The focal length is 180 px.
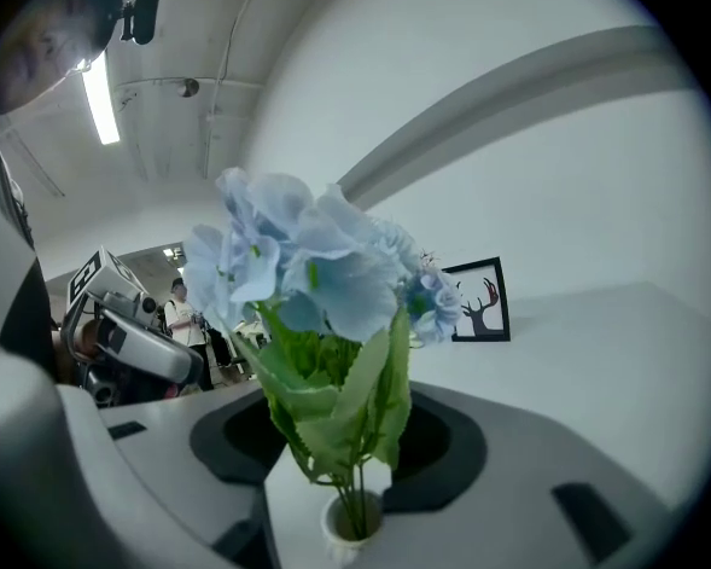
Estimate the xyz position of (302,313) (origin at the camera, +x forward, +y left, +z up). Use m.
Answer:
(0.062, 0.019, -0.010)

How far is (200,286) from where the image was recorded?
64mm

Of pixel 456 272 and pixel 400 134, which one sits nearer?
pixel 456 272

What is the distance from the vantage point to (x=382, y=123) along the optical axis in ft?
1.990

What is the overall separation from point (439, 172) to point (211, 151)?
8.987ft

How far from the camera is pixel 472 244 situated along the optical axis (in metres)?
0.636

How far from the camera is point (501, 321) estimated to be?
0.370 m

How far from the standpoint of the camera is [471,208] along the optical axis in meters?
0.608

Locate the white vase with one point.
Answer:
[351, 522]

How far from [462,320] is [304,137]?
4.237 ft

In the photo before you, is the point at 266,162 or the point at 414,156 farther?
the point at 266,162

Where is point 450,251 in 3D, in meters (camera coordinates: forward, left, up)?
(0.703, -0.391, 0.134)

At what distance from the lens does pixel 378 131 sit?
62.8cm

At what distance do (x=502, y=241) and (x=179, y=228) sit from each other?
10.487 feet

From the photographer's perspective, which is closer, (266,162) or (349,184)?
(349,184)

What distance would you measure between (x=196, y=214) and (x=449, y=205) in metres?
3.000

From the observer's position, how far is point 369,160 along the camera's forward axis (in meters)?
0.741

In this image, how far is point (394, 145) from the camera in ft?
2.189
